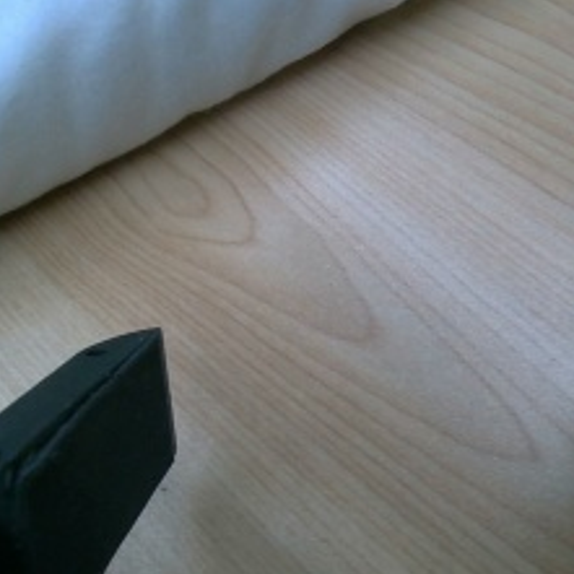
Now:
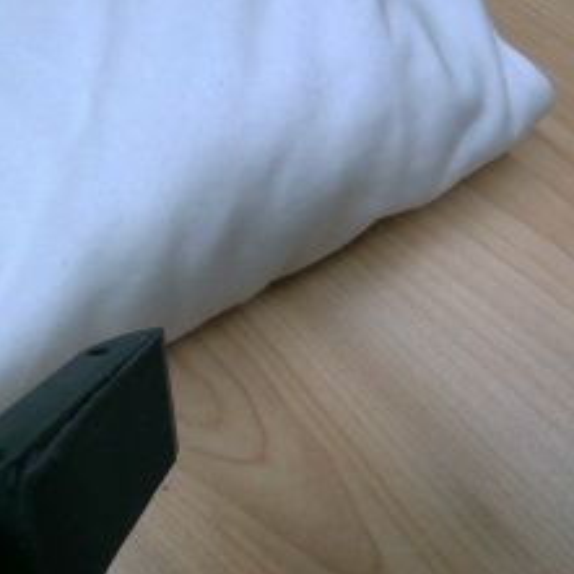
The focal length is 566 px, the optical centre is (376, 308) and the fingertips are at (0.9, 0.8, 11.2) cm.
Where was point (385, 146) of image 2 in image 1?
out of view
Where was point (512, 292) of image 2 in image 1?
[504, 85]
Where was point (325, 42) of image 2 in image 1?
out of view
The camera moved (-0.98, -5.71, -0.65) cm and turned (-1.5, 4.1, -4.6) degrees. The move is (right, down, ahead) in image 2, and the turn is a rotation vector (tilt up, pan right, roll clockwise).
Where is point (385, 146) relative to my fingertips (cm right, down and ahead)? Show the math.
Match in image 1: out of view, so can't triangulate
Depth ~ 13.1 cm
Right of the camera = (x - centre x) * depth / focal length = (385 - 376) * 13.1 / 566 = 0.2 cm
Down from the camera = (y - centre y) * depth / focal length = (146 - 308) * 13.1 / 566 = -3.7 cm
From the fingertips = (right, down, depth) - fingertips = (0.2, -3.7, 13.1) - (0.9, 0.8, 11.2) = (-0.7, -4.5, 1.9) cm
Between the fingers? no
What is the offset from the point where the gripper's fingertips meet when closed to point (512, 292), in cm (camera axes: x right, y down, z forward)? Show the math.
Match in image 1: (504, 85)
Lens distortion: small
Corrected for the turn = (504, 85) rotated by (1.5, -4.1, 4.6) degrees = (481, 81)
Shift in y = 81 - 292 = -211 px
Pixels from centre = 81 - 308 = -227 px
Depth = (focal length * move down - pixels from centre * move ahead) / shift = (566 * (-5.71) - (-227) * (-0.65)) / (-211) = (-3231.86 - 147.55) / (-211) = -3379.41 / (-211) = 16.0 cm
Right of the camera = (x - centre x) * depth / focal length = (512 - 376) * 16.0 / 566 = 3.8 cm
Down from the camera = (y - centre y) * depth / focal length = (292 - 308) * 16.0 / 566 = -0.5 cm
From the fingertips = (right, down, depth) - fingertips = (3.8, -0.5, 16.0) - (0.9, 0.8, 11.2) = (2.9, -1.3, 4.8) cm
Between the fingers? no
